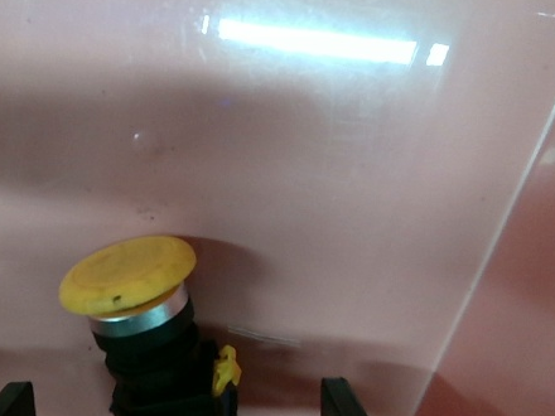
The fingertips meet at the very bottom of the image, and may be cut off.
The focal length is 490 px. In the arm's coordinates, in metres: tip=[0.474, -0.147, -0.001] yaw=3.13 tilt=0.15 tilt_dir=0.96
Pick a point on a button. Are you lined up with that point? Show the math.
Button: at (153, 366)
Spot straight below the gripper: (180, 405)
Offset right in the picture: about -0.003 m
Offset up in the picture: about 0.029 m
Picture right, in the arm's axes = (cos(yaw), sin(yaw)) = (cos(3.13), sin(3.13)) = (-1.000, 0.012)
Picture up, in the arm's axes = (-sin(yaw), cos(yaw)) = (-0.012, -1.000)
Move = offset right * picture right + offset up * picture up = -0.003 * (-1.000, 0.012) + 0.029 * (-0.012, -1.000) = (0.003, -0.029) m
Target = tip + move = (0.474, -0.147) + (0.003, -0.029) = (0.477, -0.176) m
Distance to move = sqrt(0.003^2 + (-0.029)^2) = 0.029 m
Lined up (within 0.02 m)? 0.029 >= 0.02, so no
